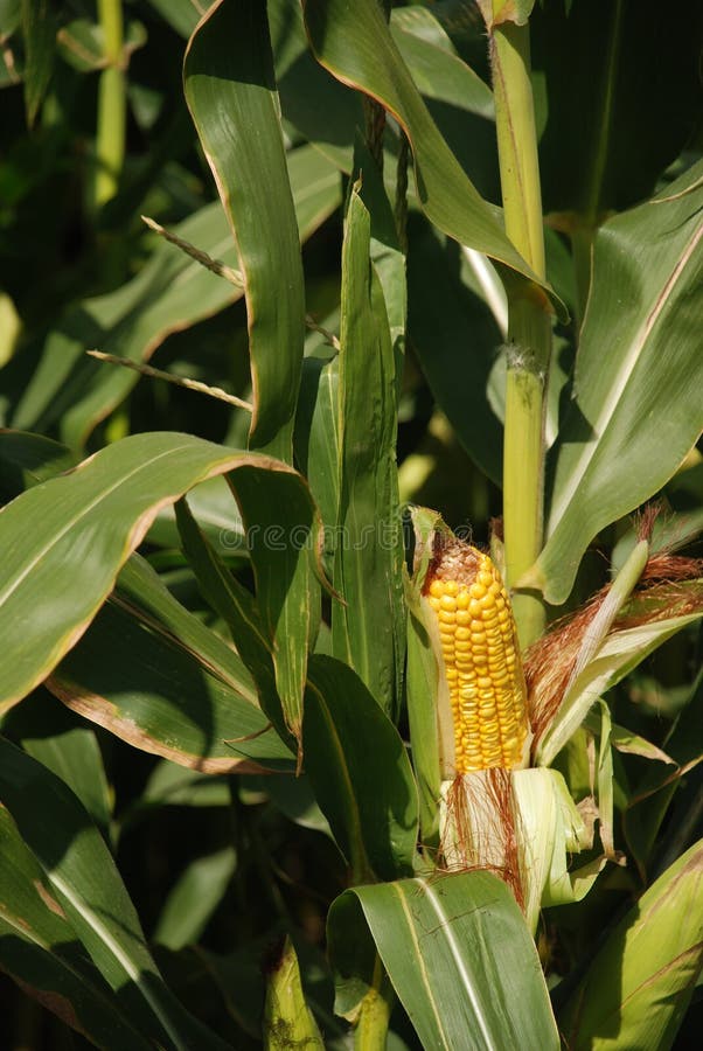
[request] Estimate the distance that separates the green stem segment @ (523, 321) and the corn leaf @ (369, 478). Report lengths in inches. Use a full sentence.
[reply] Measured in 3D, the distance from the green stem segment @ (523, 321) to the corn leaf @ (369, 478) is 6.9 inches.
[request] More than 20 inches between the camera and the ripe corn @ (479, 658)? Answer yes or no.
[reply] yes
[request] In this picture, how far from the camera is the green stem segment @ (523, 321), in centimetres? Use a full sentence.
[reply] The green stem segment @ (523, 321) lies at roughly 113.5 centimetres from the camera.
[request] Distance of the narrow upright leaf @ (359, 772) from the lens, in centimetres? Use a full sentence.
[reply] The distance between the lens and the narrow upright leaf @ (359, 772) is 109.9 centimetres.
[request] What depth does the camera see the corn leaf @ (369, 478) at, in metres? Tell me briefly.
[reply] The depth of the corn leaf @ (369, 478) is 1.043 metres.
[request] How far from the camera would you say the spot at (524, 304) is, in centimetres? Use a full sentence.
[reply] The spot at (524, 304) appears at a camera distance of 113.2 centimetres.
